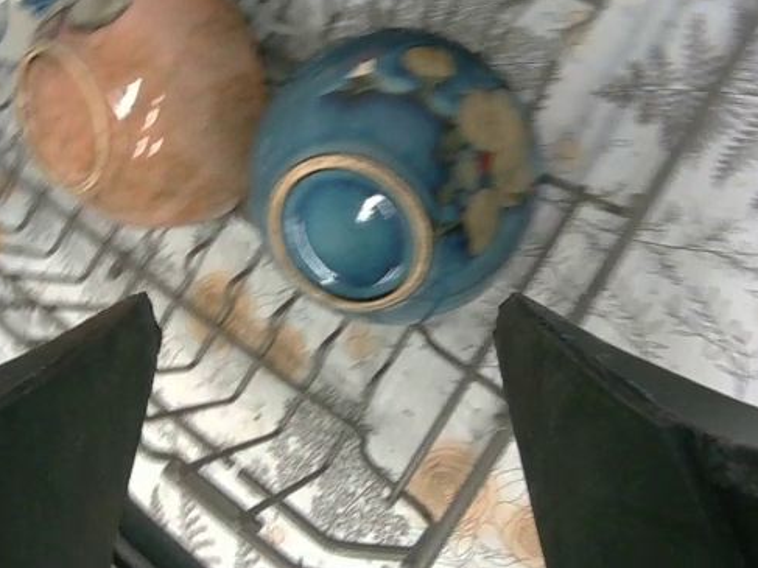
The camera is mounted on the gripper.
> Determine whether the dark blue bowl seen at x=397, y=164 is narrower than 20cm.
Yep
